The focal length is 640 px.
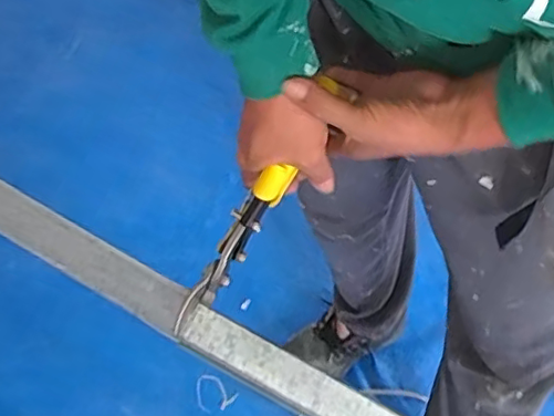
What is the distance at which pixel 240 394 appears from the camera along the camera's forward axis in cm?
115.0

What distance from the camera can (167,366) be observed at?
47.17 inches

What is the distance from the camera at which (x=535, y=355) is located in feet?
2.226

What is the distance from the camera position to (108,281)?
1.833 feet

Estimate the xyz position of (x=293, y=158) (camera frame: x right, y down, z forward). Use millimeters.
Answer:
(15, -40, 505)

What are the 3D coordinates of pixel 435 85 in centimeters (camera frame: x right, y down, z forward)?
(12.3, -9.5, 47.7)

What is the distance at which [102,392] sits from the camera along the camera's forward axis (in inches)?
46.79

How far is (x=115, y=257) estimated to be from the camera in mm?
565

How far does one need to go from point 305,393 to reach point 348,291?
1.684 ft

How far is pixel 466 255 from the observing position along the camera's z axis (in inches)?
24.95

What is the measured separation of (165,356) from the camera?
121.0 cm

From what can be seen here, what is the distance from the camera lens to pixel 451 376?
2.732 ft

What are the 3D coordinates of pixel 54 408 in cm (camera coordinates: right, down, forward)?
(-38.2, 34.4, 117.6)
